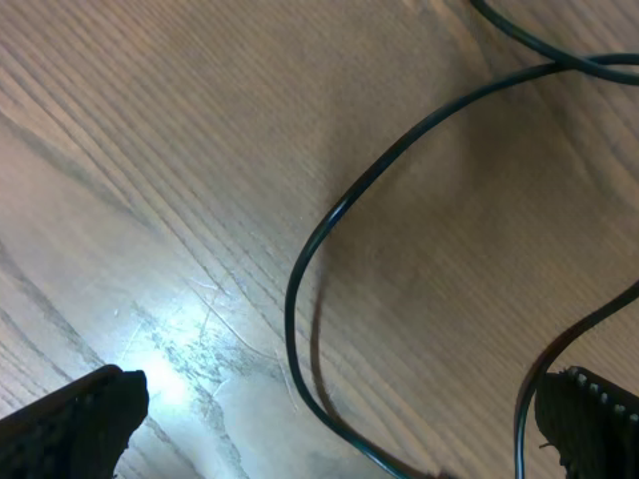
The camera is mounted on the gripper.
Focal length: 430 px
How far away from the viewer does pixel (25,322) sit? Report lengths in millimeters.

Approx. 230 mm

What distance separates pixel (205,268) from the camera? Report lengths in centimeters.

Approx. 23.0 cm

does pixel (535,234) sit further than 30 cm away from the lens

No

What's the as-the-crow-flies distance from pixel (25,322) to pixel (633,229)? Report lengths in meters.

Approx. 0.330 m

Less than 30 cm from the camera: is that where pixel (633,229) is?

Yes

